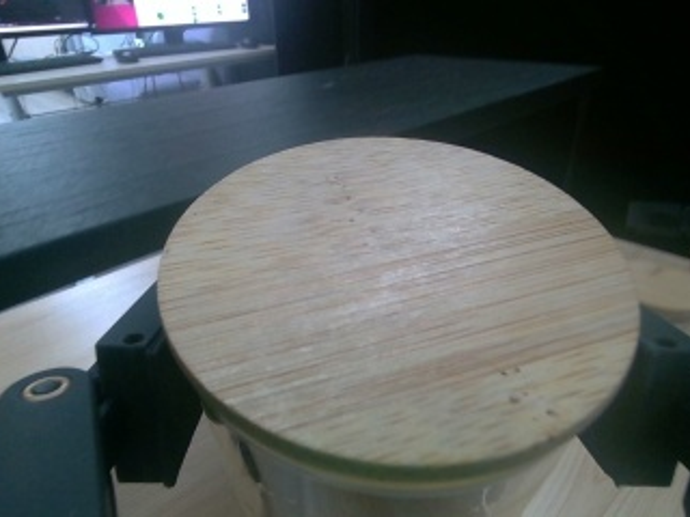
(1) Quick one: pixel (123, 285) nearer the lens than pixel (173, 59)? (Y/N)
Solution: Y.
(2) Which one is more in the foreground, pixel (29, 225) or pixel (143, 431)? Tell me briefly.
Solution: Between pixel (29, 225) and pixel (143, 431), the one closer to the camera is pixel (143, 431).
(3) Compare pixel (410, 128) with pixel (76, 328): which one is closer to the camera? Tell me briefly.
Solution: Between pixel (410, 128) and pixel (76, 328), the one that comes first in depth is pixel (410, 128).
